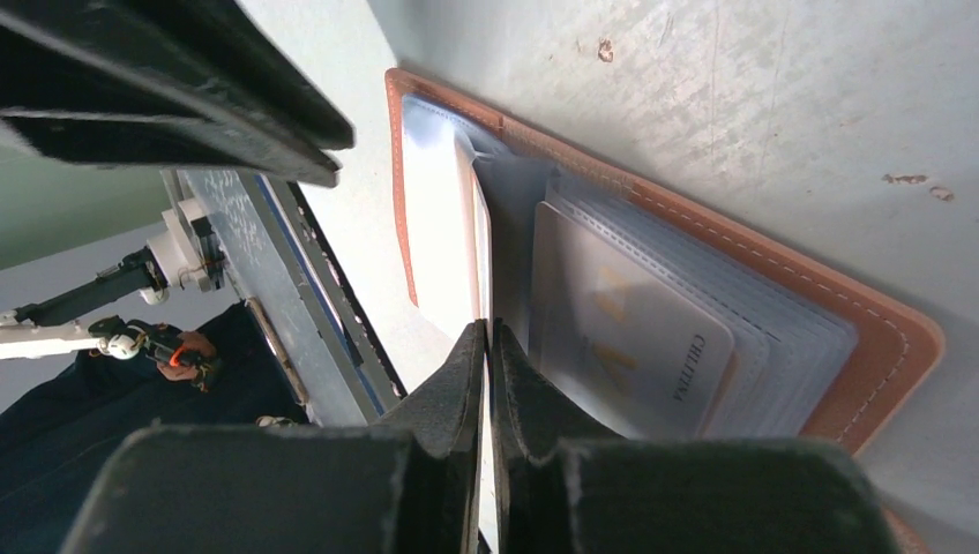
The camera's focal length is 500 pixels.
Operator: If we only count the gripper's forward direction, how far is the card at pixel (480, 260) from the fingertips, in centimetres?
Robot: 1.2 cm
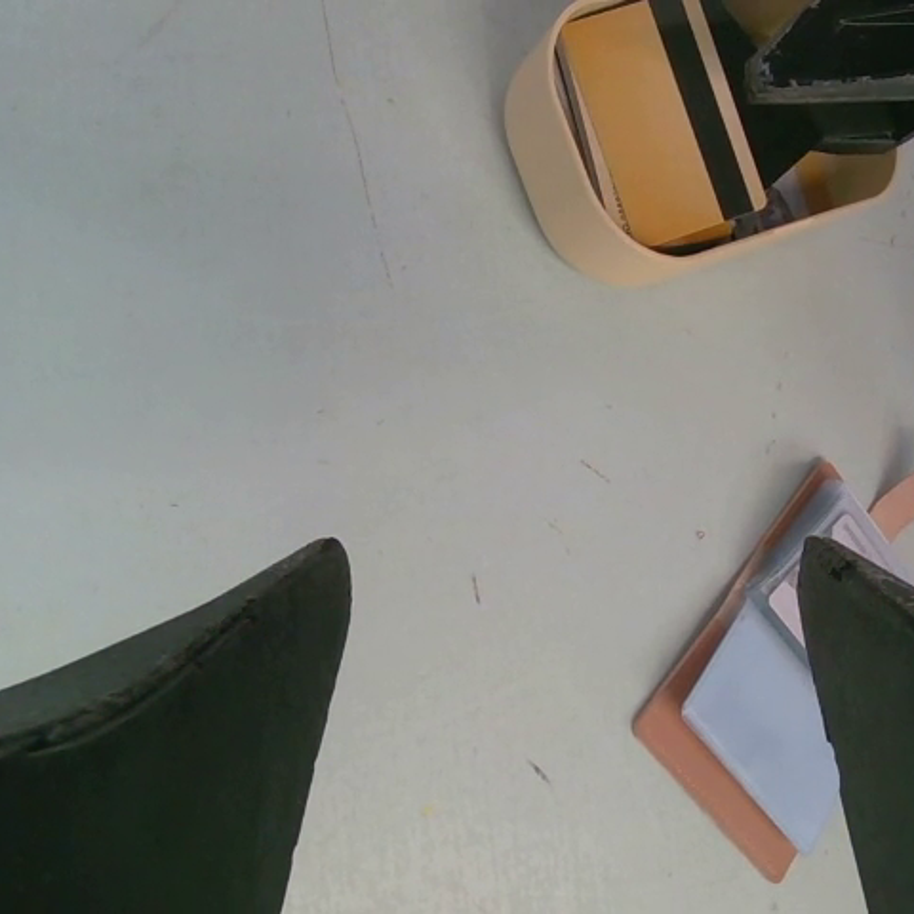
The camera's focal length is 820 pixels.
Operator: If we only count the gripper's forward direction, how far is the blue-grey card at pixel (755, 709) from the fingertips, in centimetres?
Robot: 5.2 cm
